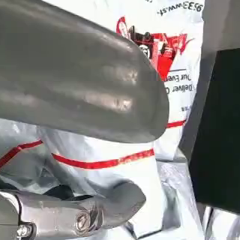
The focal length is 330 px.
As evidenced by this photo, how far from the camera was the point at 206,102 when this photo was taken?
0.317m

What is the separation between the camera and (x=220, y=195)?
284 mm

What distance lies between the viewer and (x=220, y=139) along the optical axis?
298 millimetres

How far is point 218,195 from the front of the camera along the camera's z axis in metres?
0.285

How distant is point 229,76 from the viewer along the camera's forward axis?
31.0cm

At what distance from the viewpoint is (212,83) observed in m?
0.320

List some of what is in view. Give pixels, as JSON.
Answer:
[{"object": "parcel", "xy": [94, 8]}]

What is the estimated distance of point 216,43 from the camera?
0.325 metres

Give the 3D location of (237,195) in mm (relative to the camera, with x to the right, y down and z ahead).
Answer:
(89, 59, 275)

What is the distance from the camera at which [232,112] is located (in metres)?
0.298
